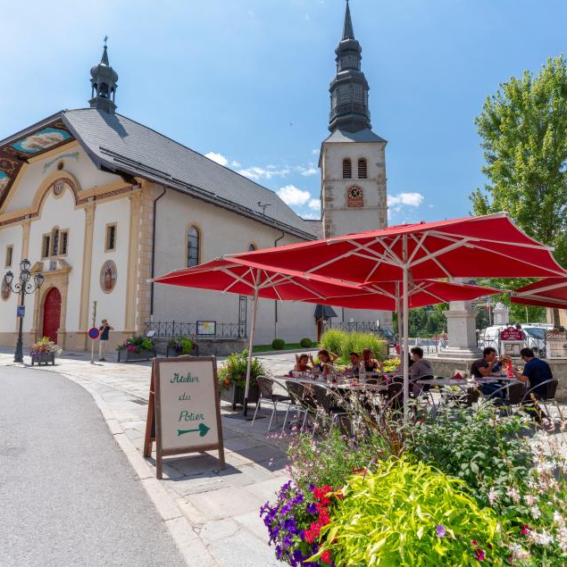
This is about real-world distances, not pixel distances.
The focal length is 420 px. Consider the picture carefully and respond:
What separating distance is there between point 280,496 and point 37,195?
92.6 feet

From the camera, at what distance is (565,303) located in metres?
7.73

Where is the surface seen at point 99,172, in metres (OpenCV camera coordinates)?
(-9.73, -5.86, 22.44)

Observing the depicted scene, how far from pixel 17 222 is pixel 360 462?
29.9m

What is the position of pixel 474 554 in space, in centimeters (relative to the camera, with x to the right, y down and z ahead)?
(74, 106, 165)

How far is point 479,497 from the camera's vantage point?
2076 millimetres

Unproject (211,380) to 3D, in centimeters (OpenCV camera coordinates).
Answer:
(-90, 121, 526)

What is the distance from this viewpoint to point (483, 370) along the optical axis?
7.06 metres

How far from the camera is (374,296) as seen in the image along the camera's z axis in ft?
29.9

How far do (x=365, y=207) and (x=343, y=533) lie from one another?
113ft

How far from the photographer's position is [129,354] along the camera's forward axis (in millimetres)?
17573

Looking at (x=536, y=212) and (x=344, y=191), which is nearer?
(x=536, y=212)

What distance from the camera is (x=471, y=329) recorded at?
1078 cm

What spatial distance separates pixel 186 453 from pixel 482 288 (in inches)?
238

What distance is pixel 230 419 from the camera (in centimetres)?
735

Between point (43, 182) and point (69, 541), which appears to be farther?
point (43, 182)

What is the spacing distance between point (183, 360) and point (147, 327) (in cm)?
1540

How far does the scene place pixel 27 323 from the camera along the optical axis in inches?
971

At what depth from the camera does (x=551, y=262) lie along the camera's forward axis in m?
4.91

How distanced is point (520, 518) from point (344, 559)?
0.81 meters

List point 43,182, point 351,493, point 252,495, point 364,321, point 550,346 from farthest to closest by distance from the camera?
point 364,321 → point 43,182 → point 550,346 → point 252,495 → point 351,493

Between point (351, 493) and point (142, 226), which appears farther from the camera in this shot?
point (142, 226)

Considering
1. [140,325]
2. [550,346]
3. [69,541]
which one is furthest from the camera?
[140,325]
